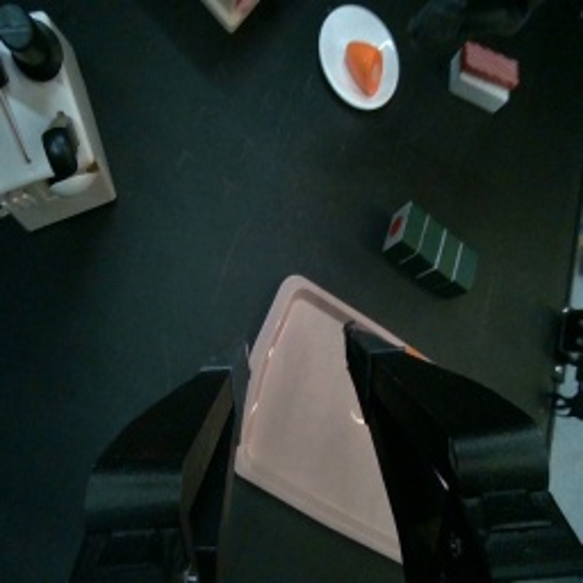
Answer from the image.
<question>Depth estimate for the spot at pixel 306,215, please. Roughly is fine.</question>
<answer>14 in</answer>
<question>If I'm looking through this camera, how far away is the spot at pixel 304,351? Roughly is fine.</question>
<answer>14 in</answer>
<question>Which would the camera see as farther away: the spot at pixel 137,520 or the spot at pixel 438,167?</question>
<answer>the spot at pixel 438,167</answer>
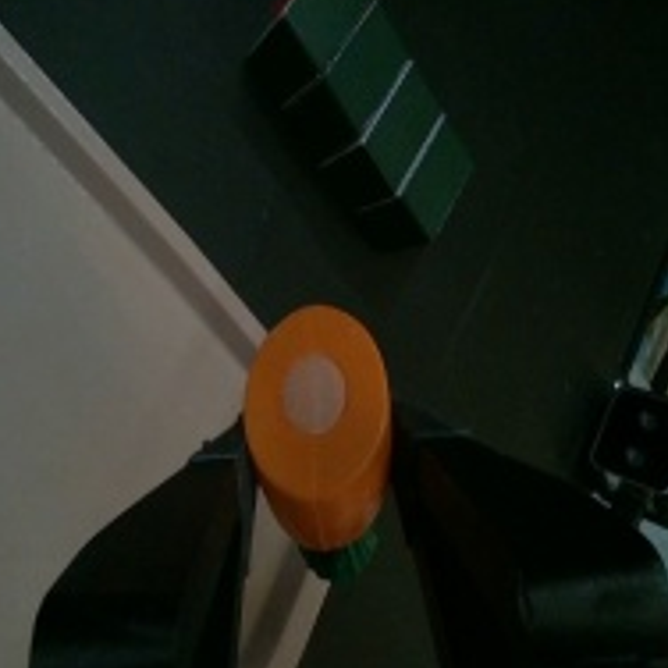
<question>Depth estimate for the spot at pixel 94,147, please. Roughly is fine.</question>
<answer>8 in</answer>
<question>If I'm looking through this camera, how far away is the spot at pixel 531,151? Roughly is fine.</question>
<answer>13 in</answer>
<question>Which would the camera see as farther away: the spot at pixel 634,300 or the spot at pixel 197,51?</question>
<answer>the spot at pixel 634,300</answer>
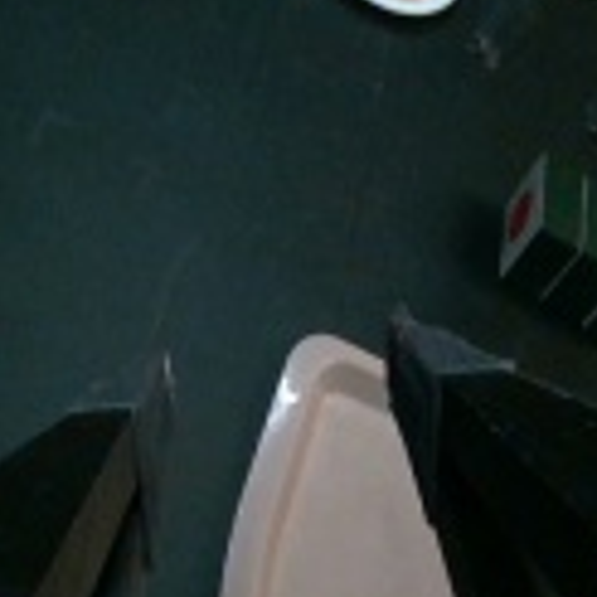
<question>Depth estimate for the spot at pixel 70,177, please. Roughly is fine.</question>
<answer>13 in</answer>
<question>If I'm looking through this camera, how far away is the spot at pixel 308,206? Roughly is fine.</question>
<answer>14 in</answer>
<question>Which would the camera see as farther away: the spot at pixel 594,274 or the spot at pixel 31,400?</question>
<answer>the spot at pixel 594,274</answer>
